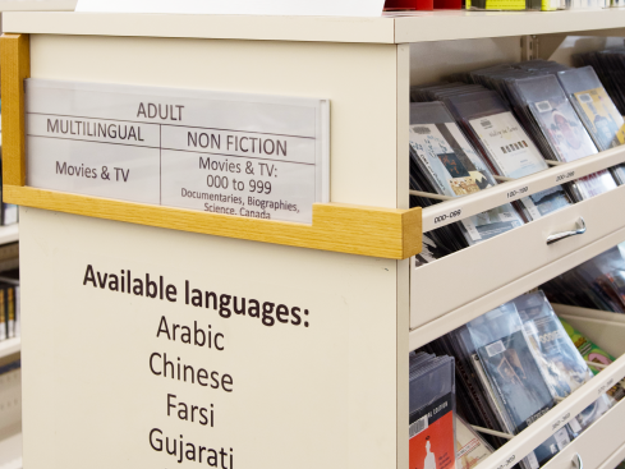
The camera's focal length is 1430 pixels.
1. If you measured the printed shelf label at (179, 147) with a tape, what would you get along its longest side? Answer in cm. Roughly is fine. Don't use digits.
thirty centimetres
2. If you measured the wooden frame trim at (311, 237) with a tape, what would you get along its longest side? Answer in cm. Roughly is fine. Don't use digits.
forty-one centimetres
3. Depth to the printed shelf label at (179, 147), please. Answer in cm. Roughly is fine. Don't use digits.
one hundred forty-one centimetres
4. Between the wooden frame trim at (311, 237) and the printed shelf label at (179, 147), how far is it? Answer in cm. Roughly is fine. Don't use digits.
eighteen centimetres
